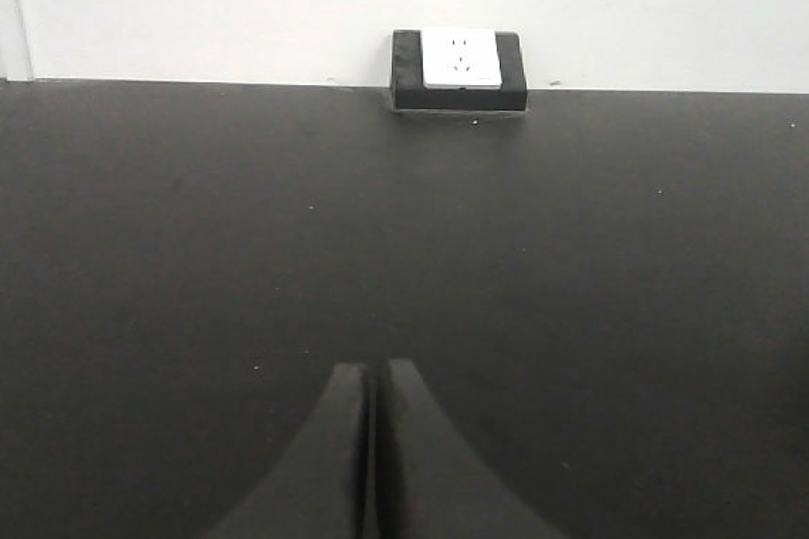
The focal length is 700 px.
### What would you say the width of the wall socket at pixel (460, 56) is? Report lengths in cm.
approximately 8.5 centimetres

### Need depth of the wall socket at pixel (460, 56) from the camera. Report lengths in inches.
approximately 30.8 inches

